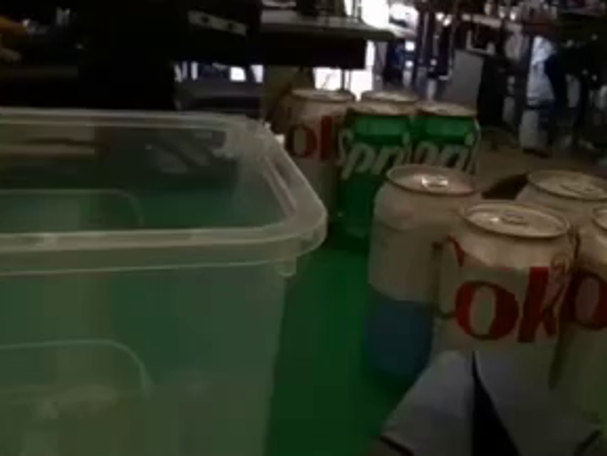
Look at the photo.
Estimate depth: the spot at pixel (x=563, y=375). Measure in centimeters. 34.0
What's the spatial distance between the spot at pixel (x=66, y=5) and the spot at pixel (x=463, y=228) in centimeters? 36.4
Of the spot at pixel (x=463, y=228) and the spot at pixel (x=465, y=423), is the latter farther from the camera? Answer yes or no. No
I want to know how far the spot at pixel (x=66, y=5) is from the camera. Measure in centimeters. 53.3
